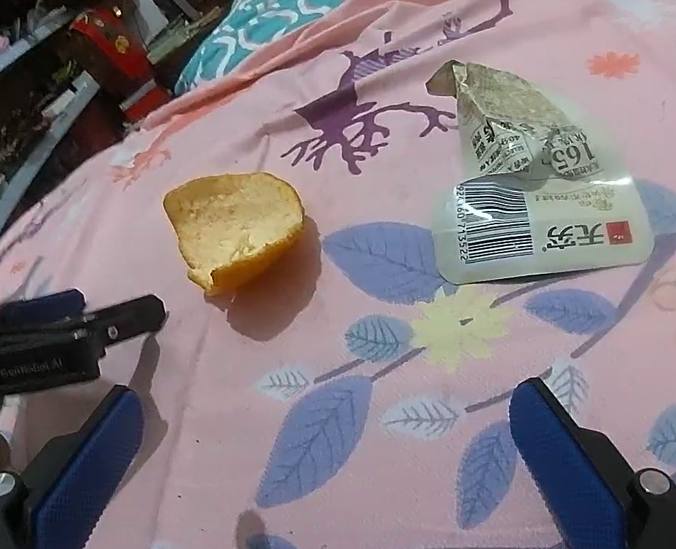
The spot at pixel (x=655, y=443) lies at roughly 0.09 m from the camera.
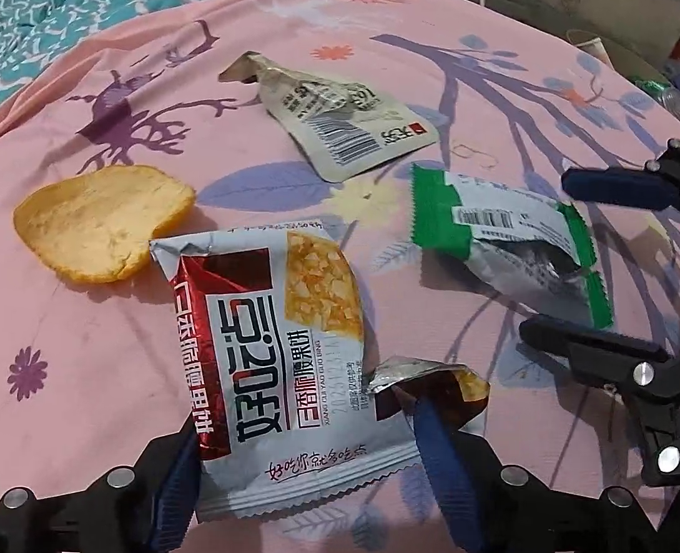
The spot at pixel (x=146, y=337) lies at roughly 0.14 m from the camera.
